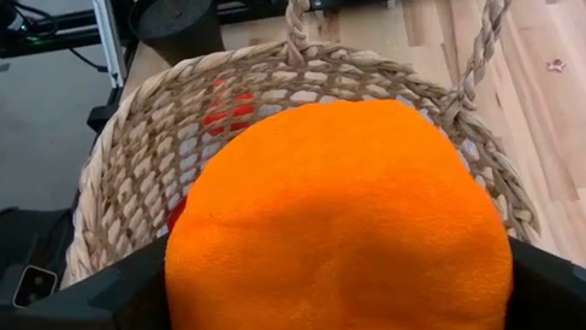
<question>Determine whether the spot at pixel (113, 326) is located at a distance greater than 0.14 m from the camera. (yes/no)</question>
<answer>no</answer>
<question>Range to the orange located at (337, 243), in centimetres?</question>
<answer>Maybe 7 cm.</answer>
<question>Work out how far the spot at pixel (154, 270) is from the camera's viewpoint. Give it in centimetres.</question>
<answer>About 7 cm.</answer>
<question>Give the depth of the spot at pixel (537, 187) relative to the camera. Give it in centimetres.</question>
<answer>About 39 cm from the camera.</answer>
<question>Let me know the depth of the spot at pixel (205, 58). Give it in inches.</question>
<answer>Approximately 10 in.</answer>
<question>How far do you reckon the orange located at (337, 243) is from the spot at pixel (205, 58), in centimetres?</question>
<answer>roughly 21 cm</answer>
